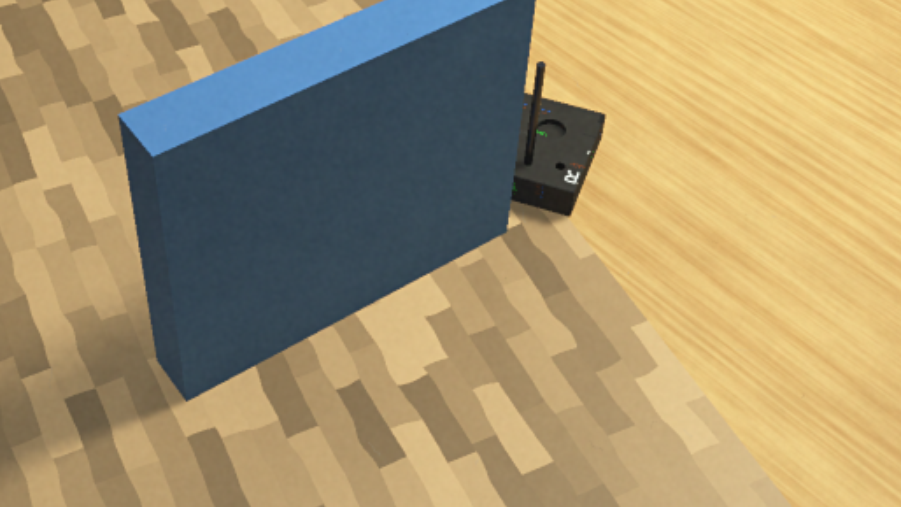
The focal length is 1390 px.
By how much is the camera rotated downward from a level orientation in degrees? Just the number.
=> 49
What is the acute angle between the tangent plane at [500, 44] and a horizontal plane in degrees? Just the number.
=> 90
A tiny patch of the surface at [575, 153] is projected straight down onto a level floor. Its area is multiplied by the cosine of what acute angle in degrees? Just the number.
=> 0
